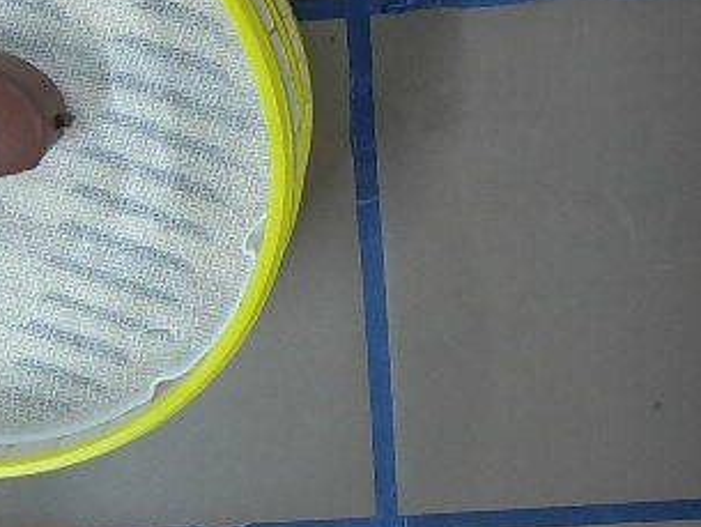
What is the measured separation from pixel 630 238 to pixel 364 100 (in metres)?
0.131

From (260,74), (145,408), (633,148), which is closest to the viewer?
(260,74)

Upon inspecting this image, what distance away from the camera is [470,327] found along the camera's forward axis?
480mm

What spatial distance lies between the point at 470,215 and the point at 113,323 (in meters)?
0.163

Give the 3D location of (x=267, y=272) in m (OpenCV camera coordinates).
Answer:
(-0.027, 0.003, 0.354)

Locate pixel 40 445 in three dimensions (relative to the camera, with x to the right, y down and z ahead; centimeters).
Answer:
(-10.8, 6.3, 38.0)

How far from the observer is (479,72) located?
449mm

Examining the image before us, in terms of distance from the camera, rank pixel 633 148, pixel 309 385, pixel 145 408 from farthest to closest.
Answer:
pixel 309 385 > pixel 633 148 > pixel 145 408

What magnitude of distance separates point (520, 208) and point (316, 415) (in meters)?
0.132

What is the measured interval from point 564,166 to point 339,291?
11.2 centimetres

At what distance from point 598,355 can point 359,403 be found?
0.359ft

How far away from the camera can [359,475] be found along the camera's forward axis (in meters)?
0.500

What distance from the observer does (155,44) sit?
36.4cm

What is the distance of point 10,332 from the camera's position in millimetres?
392

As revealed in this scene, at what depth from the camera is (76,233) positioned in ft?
1.255

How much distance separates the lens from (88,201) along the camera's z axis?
14.95 inches

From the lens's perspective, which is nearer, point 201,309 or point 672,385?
point 201,309

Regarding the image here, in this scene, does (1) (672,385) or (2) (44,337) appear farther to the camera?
(1) (672,385)

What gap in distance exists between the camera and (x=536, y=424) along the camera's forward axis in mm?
491

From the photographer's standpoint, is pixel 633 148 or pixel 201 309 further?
pixel 633 148

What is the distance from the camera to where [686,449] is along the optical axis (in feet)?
1.617

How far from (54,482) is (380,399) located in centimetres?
15.6

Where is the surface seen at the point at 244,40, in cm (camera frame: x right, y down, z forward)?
(-3.3, -6.9, 32.7)
